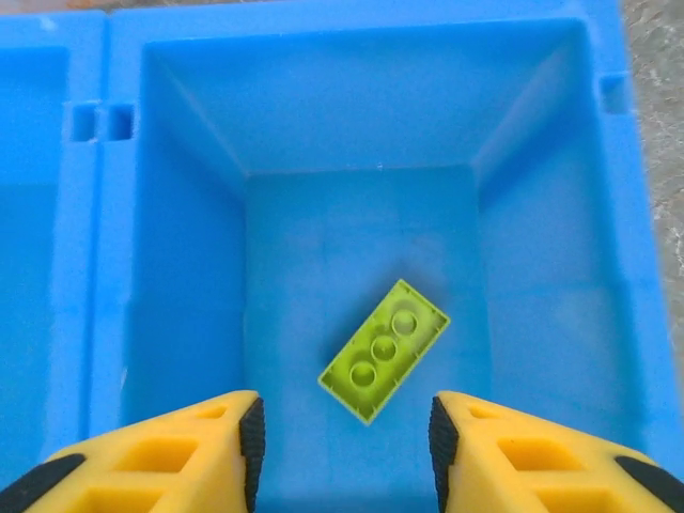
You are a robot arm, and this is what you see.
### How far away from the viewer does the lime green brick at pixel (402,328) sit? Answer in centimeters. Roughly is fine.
20 cm

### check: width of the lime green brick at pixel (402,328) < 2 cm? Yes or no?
no

